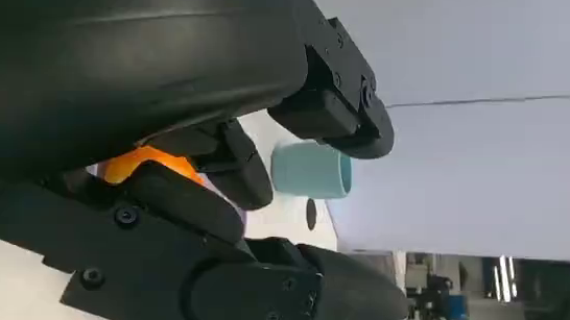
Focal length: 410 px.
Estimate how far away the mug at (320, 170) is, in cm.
58.4
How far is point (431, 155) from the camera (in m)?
0.649
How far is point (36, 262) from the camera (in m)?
0.229
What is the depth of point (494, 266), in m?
4.338
